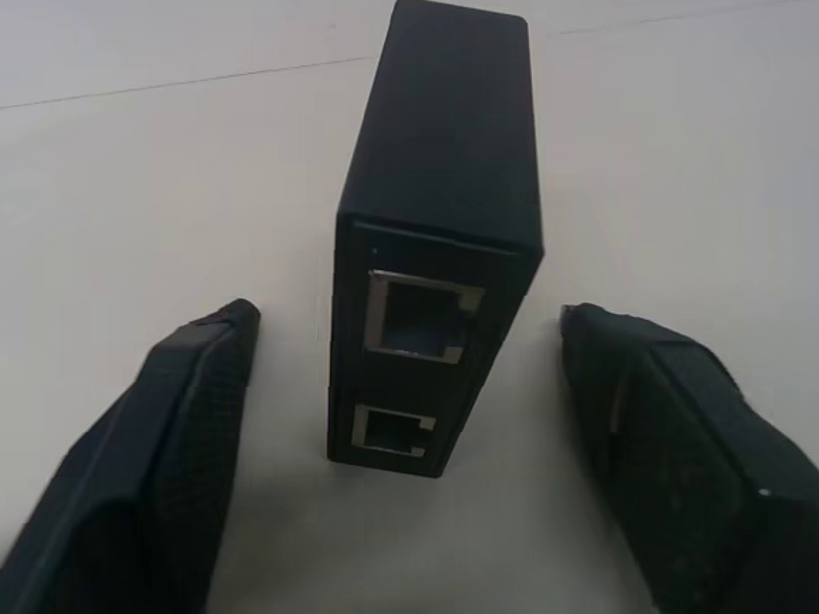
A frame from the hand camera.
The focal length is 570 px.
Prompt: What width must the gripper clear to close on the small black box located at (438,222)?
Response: Around 22 mm across.

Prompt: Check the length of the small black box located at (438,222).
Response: About 73 mm.

